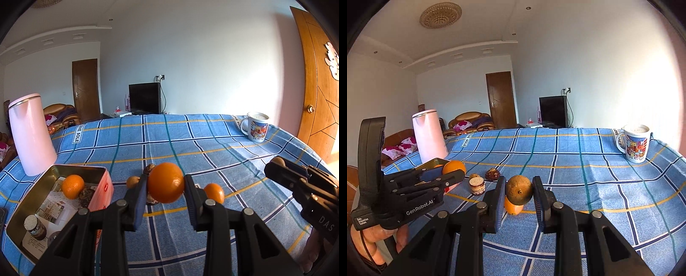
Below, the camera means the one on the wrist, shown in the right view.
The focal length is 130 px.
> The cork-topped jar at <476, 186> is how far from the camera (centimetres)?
24.9 centimetres
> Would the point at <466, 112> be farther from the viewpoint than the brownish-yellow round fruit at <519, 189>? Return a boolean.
true
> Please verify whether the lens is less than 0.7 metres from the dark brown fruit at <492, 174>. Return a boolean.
true
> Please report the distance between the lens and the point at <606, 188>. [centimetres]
20.7 centimetres
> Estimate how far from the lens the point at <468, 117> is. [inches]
146.0 inches
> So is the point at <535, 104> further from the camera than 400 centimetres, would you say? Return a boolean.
false
